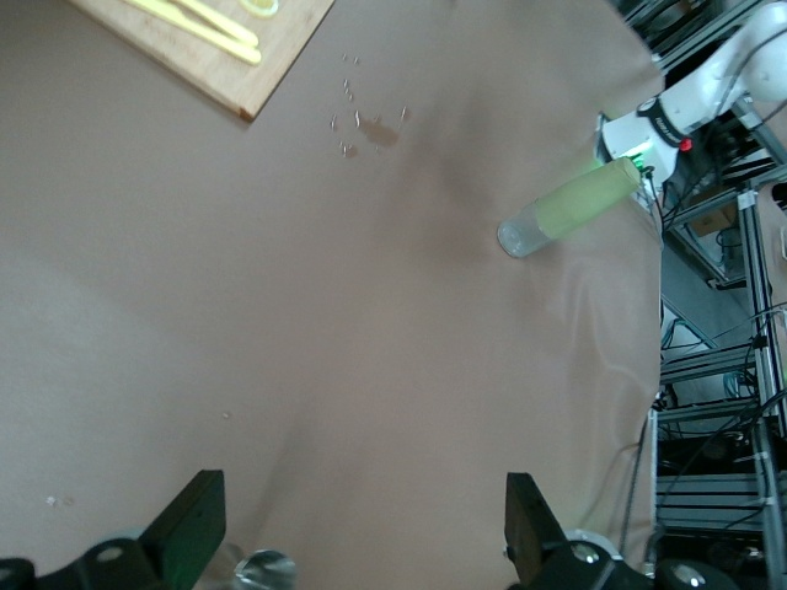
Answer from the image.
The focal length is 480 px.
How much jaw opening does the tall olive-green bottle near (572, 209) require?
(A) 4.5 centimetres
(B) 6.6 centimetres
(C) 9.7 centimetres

(B)

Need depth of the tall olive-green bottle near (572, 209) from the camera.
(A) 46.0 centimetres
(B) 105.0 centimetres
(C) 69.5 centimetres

(C)

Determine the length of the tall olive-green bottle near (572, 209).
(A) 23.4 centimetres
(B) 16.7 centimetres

(A)

